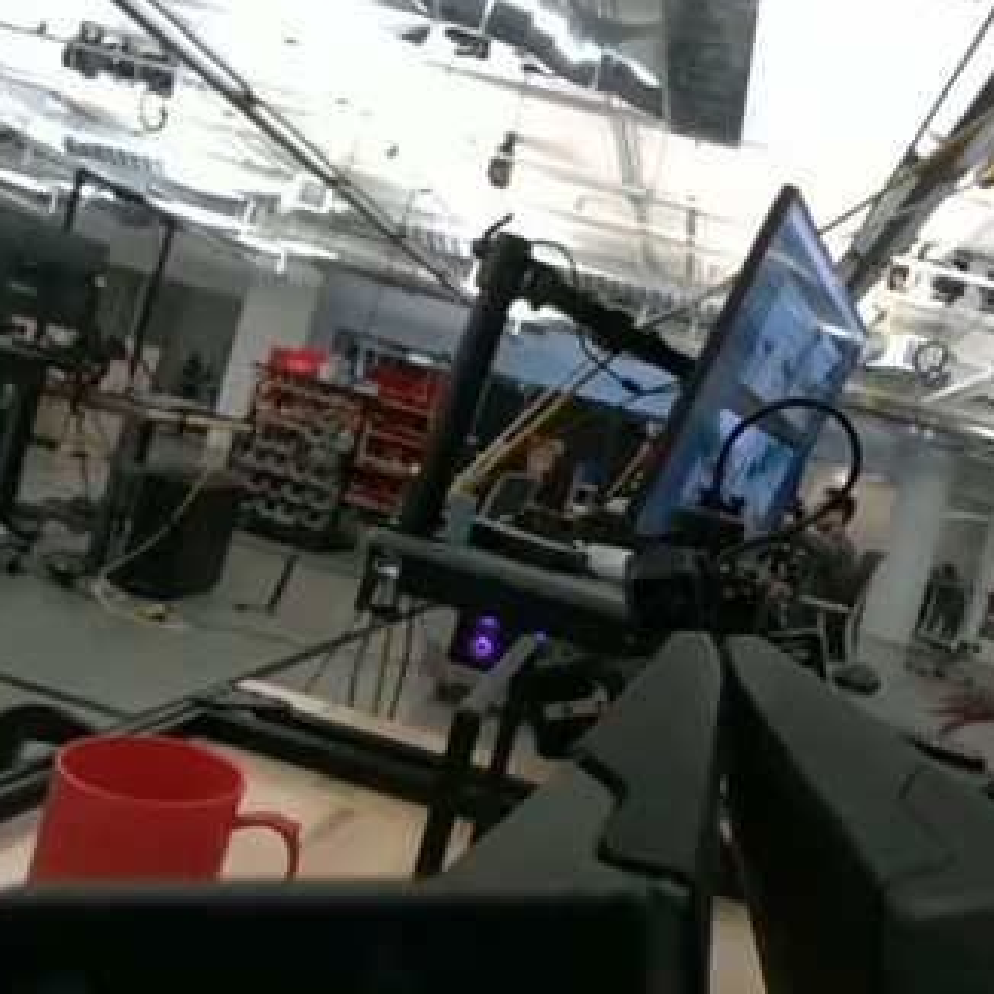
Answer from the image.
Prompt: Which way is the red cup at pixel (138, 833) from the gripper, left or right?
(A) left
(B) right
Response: (A) left

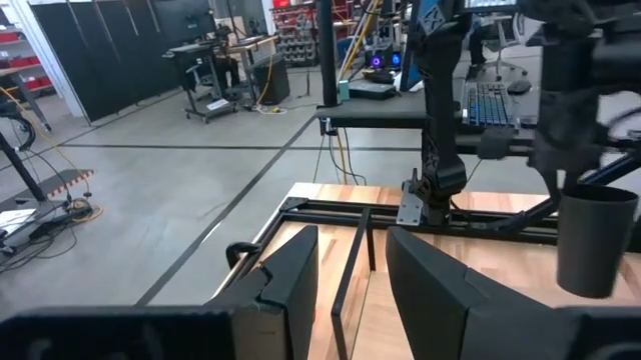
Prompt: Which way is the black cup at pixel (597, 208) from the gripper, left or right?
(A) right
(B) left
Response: (A) right

